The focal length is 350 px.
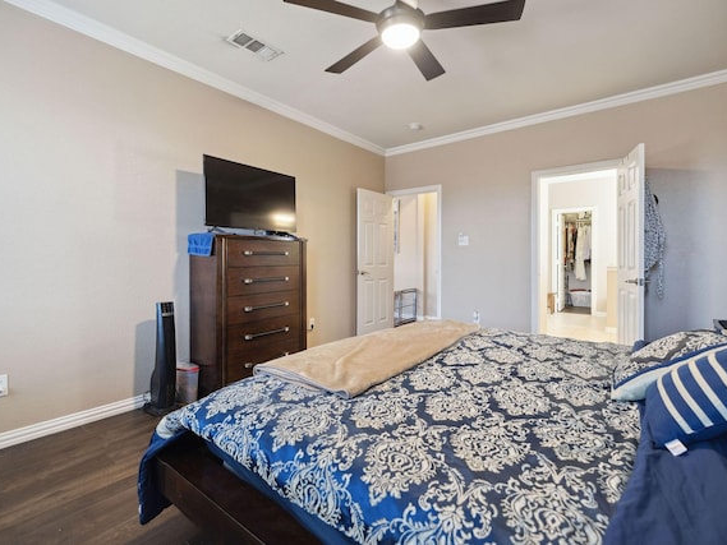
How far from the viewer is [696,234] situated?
10.0ft

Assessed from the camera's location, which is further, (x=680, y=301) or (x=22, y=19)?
(x=680, y=301)

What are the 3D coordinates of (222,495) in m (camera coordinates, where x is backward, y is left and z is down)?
(-1.13, 0.45, 0.72)

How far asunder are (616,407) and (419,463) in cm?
78

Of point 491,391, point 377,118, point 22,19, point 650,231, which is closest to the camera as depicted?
point 491,391

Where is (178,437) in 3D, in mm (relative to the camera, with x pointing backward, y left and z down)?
(-1371, 716, 640)

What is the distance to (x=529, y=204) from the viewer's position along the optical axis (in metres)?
3.94

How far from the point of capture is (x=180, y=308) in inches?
115

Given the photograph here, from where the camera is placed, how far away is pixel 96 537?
143 cm

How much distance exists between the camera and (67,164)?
2352 millimetres

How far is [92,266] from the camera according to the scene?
2.46m

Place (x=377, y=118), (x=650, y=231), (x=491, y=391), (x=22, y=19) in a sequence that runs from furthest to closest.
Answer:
(x=377, y=118) → (x=650, y=231) → (x=22, y=19) → (x=491, y=391)

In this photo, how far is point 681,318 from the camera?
313 centimetres

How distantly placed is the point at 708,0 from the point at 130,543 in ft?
13.7

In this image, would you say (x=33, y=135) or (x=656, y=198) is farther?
(x=656, y=198)

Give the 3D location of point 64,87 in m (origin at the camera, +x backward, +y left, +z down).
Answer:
(-2.34, 1.96, -1.22)

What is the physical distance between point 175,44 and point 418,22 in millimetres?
1882

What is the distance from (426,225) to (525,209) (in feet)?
7.81

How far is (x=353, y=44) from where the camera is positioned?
2595 millimetres

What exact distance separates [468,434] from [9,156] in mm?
2929

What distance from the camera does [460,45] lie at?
2586 mm

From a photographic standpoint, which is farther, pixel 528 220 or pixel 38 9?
pixel 528 220

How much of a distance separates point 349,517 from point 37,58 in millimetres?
3129
